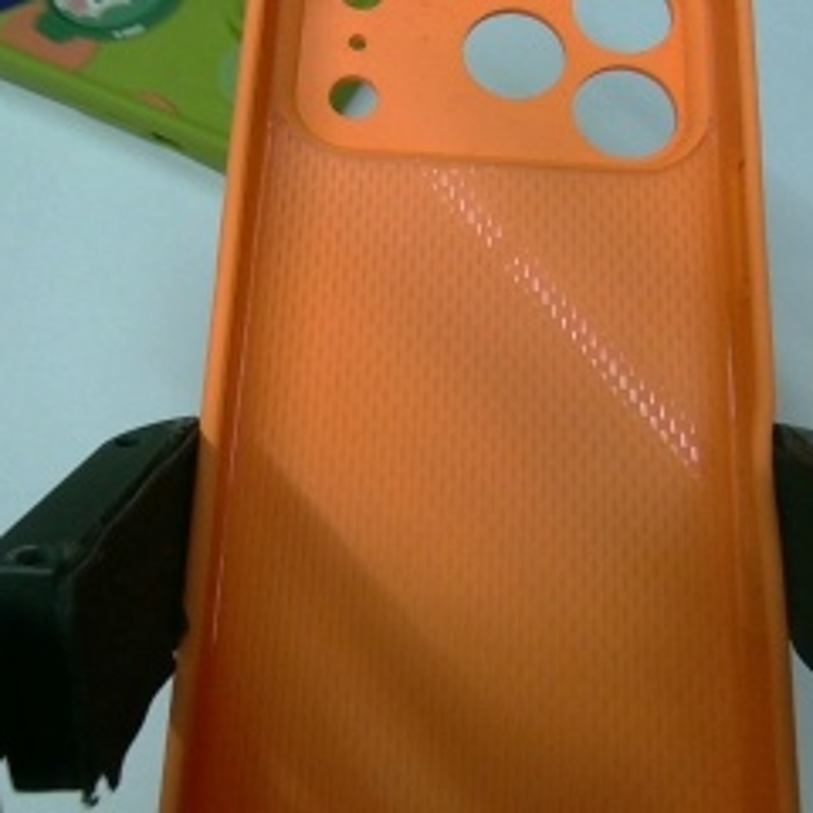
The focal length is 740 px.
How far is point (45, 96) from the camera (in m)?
0.21
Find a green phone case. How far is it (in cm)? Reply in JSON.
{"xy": [123, 59], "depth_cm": 19.7}
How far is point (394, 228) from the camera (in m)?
0.10
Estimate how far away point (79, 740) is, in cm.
5.9
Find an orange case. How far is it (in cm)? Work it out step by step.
Location: (489, 614)
Opposite edges: (204, 406), (770, 406)
Size in the image = 770 − 204 = 566 px
True size ≈ 6.6 cm
Depth = focal length × true size ÷ size in the image = 740 × 6.6 ÷ 566 = 8.6 cm
